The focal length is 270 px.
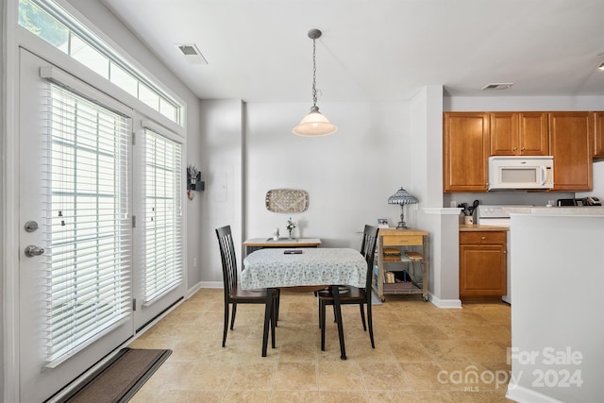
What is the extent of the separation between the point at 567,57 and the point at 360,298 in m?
3.33

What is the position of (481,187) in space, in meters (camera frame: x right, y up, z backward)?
(2.41, 0.19, -3.61)

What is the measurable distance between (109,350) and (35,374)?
2.06 ft

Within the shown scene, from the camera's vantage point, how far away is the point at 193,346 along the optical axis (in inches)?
91.9

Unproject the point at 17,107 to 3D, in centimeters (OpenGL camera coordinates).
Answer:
(-155, 51, -146)

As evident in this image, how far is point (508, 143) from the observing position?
3.60m

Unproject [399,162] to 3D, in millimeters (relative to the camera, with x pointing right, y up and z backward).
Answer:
(1502, 595, -4141)

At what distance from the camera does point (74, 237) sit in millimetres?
1789

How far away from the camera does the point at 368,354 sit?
221cm

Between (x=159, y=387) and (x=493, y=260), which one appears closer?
(x=159, y=387)

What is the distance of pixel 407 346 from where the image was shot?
2.34m

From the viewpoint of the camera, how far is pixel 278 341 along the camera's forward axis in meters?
2.43

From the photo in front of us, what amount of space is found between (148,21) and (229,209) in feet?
7.80

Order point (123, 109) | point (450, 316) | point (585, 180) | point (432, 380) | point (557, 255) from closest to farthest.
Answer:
point (557, 255) → point (432, 380) → point (123, 109) → point (450, 316) → point (585, 180)

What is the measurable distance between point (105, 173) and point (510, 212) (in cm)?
293

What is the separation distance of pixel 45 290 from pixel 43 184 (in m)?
0.63

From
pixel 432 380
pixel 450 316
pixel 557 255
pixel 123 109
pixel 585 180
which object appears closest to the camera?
pixel 557 255

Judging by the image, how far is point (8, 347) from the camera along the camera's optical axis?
1402 mm

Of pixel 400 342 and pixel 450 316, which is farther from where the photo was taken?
pixel 450 316

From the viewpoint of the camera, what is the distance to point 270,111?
4.17 m

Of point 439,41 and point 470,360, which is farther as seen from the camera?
point 439,41

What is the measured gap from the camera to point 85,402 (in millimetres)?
1673

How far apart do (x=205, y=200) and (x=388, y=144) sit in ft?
9.54
